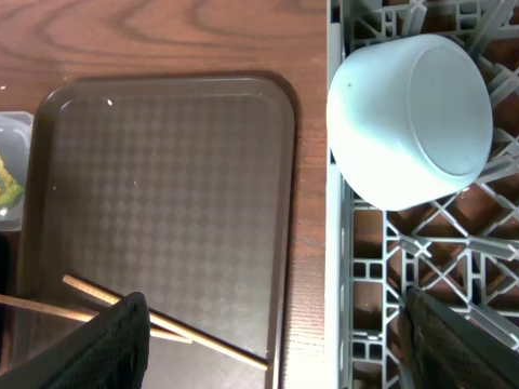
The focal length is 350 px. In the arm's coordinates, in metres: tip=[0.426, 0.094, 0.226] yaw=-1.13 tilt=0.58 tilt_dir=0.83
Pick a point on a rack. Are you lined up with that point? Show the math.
Rack: at (343, 282)
Where the gripper would land: (321, 268)
Error right in the image: about 0.013 m
Error up in the image: about -0.012 m
Image right, in the arm's axes = (cos(yaw), sin(yaw)) = (cos(-1.13), sin(-1.13)) = (0.427, -0.904)
Image up, in the arm's axes = (-sin(yaw), cos(yaw)) = (0.904, 0.427)
Move = error right * image right + error up * image up = 0.013 * (0.427, -0.904) + (-0.012) * (0.904, 0.427) = (-0.005, -0.017) m
New position = tip + move = (0.426, 0.094) + (-0.005, -0.017) = (0.421, 0.077) m
Length of the move = sqrt((-0.005)^2 + (-0.017)^2) = 0.018 m
Lined up (within 0.02 m)? 0.018 < 0.02, so yes
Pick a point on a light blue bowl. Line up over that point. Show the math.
Light blue bowl: at (410, 119)
Where the gripper would land: (321, 268)
Error right in the image: about 0.054 m
Error up in the image: about 0.087 m
Image right, in the arm's axes = (cos(yaw), sin(yaw)) = (cos(-1.13), sin(-1.13)) = (0.427, -0.904)
Image up, in the arm's axes = (-sin(yaw), cos(yaw)) = (0.904, 0.427)
Move = error right * image right + error up * image up = 0.054 * (0.427, -0.904) + 0.087 * (0.904, 0.427) = (0.102, -0.012) m
New position = tip + move = (0.426, 0.094) + (0.102, -0.012) = (0.528, 0.082) m
Length of the move = sqrt(0.102^2 + (-0.012)^2) = 0.103 m
Lined up before moving (within 0.02 m)? 0.103 >= 0.02, so no
